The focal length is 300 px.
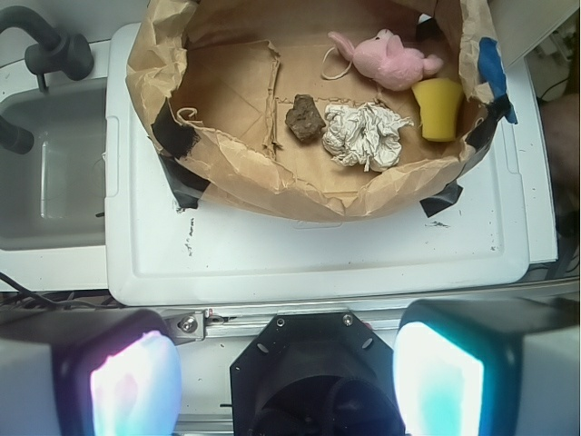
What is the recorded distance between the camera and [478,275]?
27.5cm

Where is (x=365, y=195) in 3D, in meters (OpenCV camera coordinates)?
(0.048, -0.014, 0.160)

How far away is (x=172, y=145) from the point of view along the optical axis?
0.177 meters

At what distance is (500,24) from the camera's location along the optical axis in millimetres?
264

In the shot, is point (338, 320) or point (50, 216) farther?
point (50, 216)

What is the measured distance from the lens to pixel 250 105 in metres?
0.294

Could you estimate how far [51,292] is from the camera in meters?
0.297

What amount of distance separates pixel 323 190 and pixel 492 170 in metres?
0.171

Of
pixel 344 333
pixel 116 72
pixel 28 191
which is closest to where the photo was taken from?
pixel 344 333

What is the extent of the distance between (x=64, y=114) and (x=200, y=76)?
0.678 feet

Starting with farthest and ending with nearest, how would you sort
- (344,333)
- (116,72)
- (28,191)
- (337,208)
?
(28,191) > (116,72) > (344,333) > (337,208)

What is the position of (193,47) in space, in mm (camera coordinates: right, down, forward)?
(-84, -178, 298)

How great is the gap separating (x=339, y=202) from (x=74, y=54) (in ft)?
1.097

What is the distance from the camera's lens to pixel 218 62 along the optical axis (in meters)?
0.299

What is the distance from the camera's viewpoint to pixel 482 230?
0.280 meters

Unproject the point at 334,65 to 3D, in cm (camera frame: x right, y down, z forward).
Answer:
(5.9, -15.8, 29.6)

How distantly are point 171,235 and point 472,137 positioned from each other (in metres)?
0.256

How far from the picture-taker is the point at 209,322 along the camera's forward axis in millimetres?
283

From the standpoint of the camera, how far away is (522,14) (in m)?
0.238

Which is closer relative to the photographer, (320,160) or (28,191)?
(320,160)

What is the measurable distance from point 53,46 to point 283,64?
0.791ft

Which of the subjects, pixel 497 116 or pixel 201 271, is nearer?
pixel 497 116

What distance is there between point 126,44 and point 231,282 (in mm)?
283
